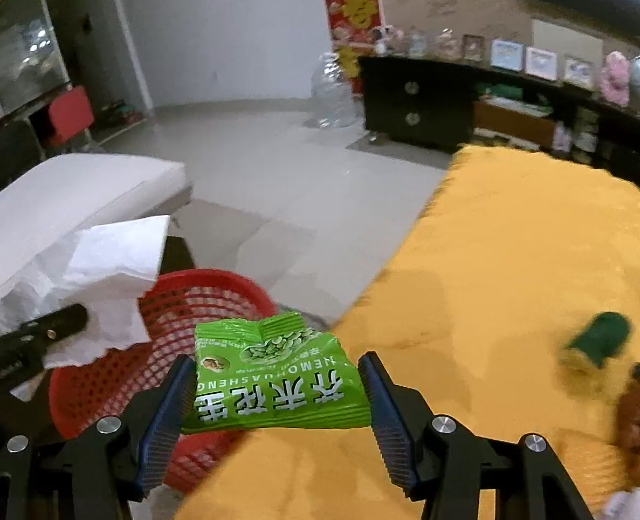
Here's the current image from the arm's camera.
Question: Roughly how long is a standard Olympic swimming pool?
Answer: 50 metres

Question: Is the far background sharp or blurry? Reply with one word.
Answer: Blurry

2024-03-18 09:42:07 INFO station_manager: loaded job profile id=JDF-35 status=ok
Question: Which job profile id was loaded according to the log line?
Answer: JDF-35

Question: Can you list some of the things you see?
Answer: Green snack packet, red basket, yellow cloth, dark cabinet, picture frames, large clear bottle

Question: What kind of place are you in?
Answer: You are in an indoor room that looks like a home living area with a pale, shiny floor.

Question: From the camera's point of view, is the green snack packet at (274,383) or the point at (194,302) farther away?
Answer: the point at (194,302)

